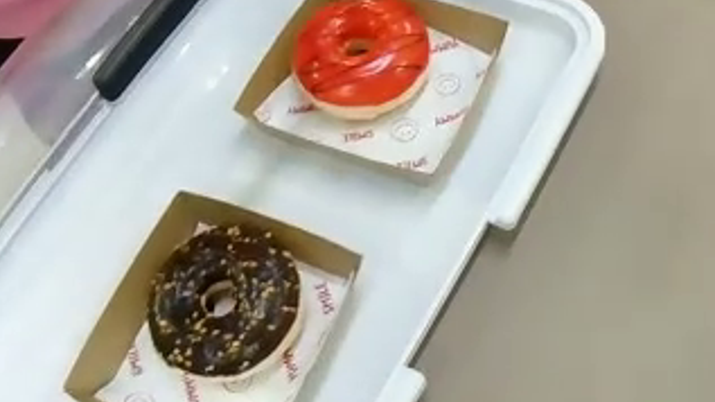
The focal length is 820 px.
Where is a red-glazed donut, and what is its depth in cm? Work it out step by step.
Position in the image: (362, 53)
Endpoints: (294, 56), (429, 56)
Size in the image = 429 - 294 = 135 px
Physical size ≈ 8.8 cm
Distance from the camera = focal length · physical size / size in the image = 820 · 8.8 / 135 = 53.5 cm
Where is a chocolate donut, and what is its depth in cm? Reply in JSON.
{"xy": [226, 299], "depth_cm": 46.3}
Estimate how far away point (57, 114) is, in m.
0.34
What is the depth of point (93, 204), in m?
0.53
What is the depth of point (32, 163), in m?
0.33
